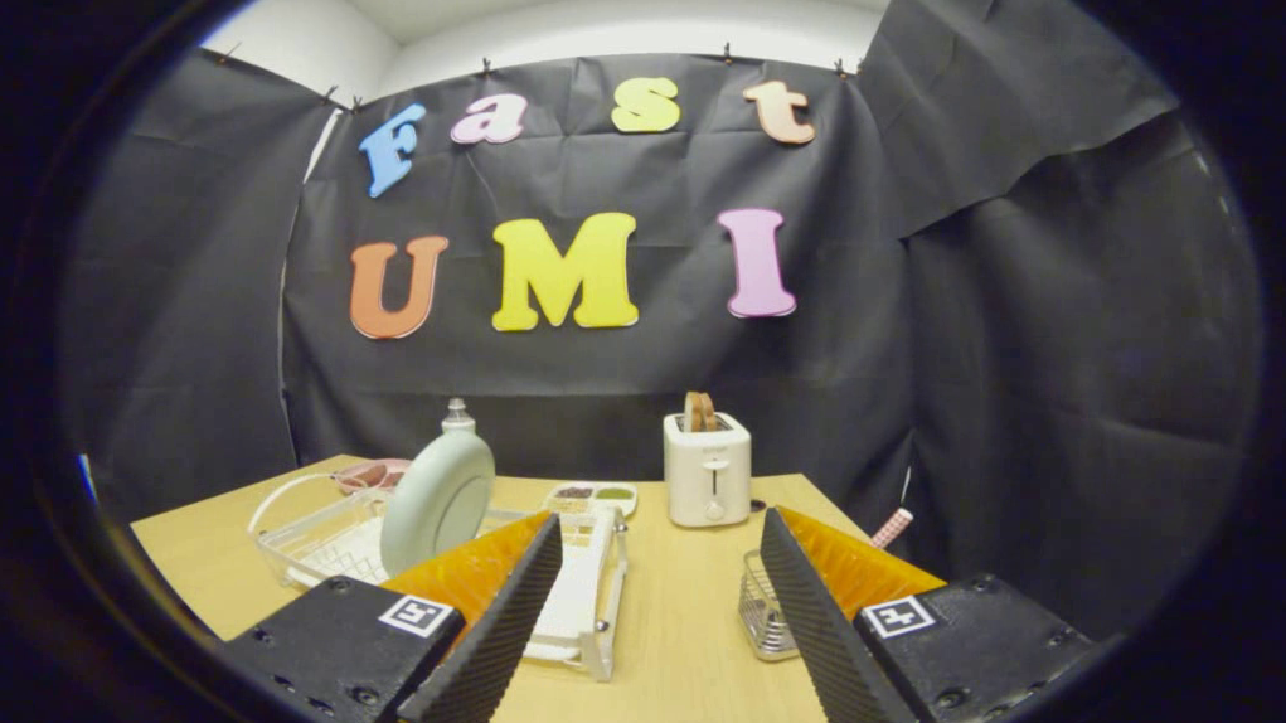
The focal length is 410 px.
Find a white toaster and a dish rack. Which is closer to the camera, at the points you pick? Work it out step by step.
White toaster: at (704, 456), depth ~ 56.1 cm
Dish rack: at (761, 614), depth ~ 26.1 cm
Depths: 26.1 < 56.1
Answer: dish rack
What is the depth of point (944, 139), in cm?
65.0
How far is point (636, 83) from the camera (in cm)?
96.8
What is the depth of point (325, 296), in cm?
81.1
